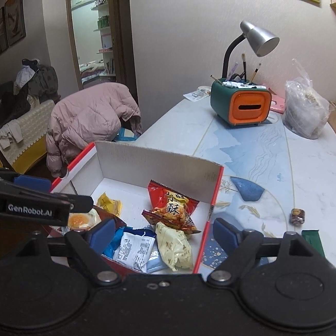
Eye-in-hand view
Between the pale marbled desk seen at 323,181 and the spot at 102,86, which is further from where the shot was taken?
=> The spot at 102,86 is further away.
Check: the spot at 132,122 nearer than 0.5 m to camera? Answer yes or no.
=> No.
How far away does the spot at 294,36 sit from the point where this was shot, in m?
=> Depth: 0.656 m.
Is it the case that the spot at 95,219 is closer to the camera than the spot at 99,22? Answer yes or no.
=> Yes.
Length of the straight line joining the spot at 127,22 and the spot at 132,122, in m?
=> Around 1.971 m.
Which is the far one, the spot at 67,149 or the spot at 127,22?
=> It's the spot at 127,22.
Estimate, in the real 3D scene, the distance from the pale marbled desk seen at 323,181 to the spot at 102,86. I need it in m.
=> Best guess: 1.126 m.
